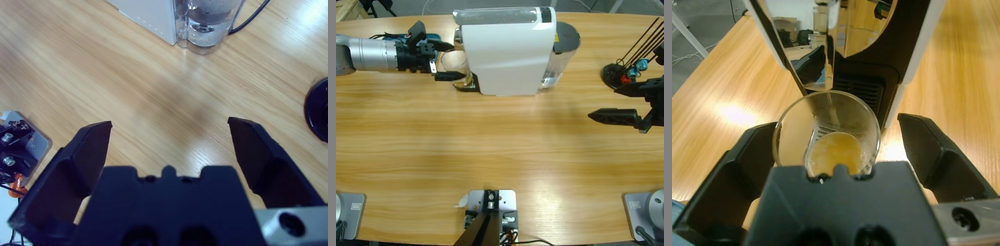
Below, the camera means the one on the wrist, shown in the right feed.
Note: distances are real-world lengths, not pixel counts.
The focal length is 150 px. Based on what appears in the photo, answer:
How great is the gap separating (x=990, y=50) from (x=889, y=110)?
0.889 ft

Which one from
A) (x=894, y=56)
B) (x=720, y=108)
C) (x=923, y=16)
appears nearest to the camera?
(x=923, y=16)

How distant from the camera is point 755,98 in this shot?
266mm

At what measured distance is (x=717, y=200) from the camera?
0.063 meters

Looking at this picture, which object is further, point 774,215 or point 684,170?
point 684,170

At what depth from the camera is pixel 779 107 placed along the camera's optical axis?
0.828 feet

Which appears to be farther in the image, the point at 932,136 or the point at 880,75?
the point at 880,75

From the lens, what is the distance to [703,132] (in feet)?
0.810

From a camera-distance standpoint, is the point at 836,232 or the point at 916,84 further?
the point at 916,84

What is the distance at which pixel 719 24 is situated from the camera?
1890 mm

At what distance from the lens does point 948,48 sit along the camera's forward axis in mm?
268

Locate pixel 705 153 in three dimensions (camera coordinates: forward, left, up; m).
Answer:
(0.229, 0.205, -0.032)

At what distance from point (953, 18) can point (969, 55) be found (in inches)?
4.33

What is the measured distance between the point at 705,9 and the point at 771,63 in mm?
3133

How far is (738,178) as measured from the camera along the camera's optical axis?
75 millimetres

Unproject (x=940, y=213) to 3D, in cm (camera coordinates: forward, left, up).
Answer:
(4.6, -3.1, -2.5)

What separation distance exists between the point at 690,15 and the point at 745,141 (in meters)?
3.505

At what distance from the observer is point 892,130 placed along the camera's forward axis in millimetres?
213

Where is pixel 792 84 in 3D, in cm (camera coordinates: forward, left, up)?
(27.2, 8.3, 8.7)

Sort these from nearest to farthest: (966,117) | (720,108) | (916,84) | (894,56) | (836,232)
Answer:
(836,232) → (894,56) → (966,117) → (916,84) → (720,108)

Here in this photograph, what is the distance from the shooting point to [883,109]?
13.7 centimetres

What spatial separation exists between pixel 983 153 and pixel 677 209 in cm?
40.2

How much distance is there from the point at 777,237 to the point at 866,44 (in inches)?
3.30
